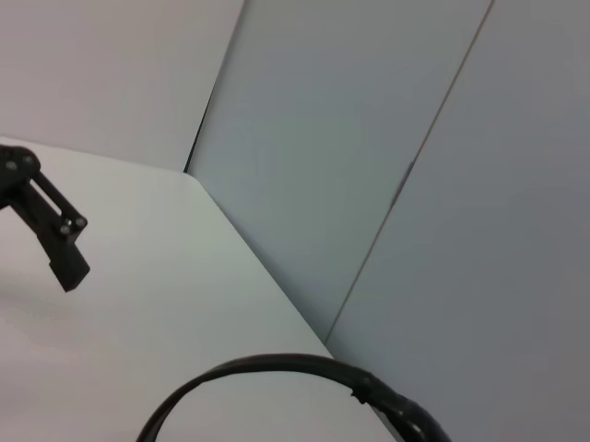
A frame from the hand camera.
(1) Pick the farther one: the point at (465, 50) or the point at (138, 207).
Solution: point at (138, 207)
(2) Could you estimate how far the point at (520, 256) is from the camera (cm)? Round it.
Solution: 42
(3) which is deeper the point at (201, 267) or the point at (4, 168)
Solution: point at (201, 267)
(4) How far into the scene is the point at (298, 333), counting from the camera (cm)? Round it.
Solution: 57
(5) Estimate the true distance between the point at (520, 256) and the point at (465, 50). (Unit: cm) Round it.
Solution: 18
